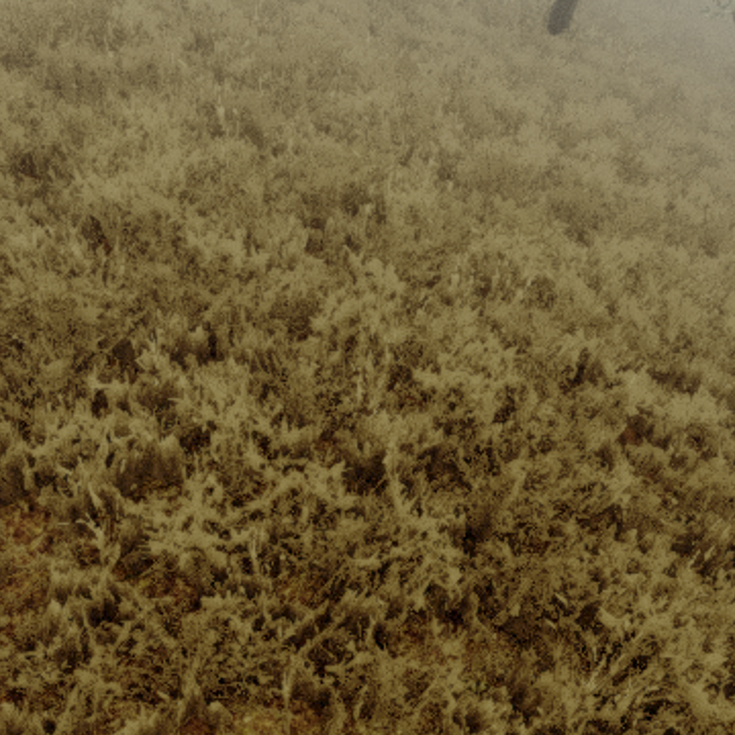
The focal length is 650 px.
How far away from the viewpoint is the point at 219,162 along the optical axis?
5.95 meters

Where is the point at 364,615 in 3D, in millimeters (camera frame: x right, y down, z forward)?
(-2, 1291, 3323)

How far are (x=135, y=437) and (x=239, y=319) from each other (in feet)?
4.27

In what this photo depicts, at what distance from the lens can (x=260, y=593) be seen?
340 cm

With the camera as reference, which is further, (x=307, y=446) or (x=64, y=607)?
(x=307, y=446)

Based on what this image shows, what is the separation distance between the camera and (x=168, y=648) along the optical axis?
2.92 metres

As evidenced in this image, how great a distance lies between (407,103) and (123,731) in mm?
7511

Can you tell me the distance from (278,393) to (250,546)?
1241 mm

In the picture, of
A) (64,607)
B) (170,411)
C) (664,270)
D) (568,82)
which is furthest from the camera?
(568,82)

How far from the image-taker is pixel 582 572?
11.5ft

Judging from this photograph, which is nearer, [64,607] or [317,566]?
[64,607]

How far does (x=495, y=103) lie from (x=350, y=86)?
2.08 meters

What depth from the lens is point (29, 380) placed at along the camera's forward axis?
13.4ft

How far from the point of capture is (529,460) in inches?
159

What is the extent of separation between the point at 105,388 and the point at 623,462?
346 centimetres

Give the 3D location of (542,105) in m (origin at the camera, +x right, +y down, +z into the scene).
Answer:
(2.59, -3.77, 9.59)

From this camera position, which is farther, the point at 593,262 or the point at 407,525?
the point at 593,262

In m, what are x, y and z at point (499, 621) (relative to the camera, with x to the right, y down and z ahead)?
(0.72, 1.38, 3.35)

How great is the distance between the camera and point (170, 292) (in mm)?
4487

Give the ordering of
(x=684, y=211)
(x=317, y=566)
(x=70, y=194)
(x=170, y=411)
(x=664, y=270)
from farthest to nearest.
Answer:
(x=684, y=211) → (x=664, y=270) → (x=70, y=194) → (x=170, y=411) → (x=317, y=566)

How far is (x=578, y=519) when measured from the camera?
4308 millimetres

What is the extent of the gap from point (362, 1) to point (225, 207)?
675cm

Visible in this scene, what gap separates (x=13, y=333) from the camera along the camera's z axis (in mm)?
4325
